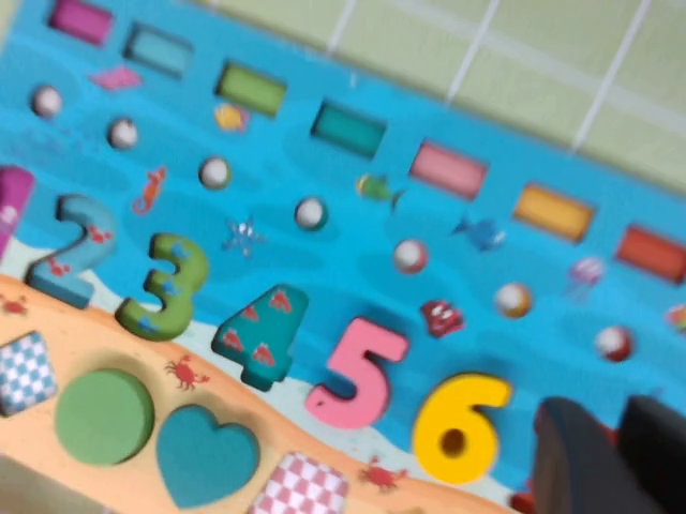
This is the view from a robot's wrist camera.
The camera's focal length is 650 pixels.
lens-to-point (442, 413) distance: 234 mm
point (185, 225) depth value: 252 mm
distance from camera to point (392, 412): 242 mm
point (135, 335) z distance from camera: 253 mm
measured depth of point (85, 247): 254 mm
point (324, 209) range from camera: 248 mm
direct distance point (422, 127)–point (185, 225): 98 mm
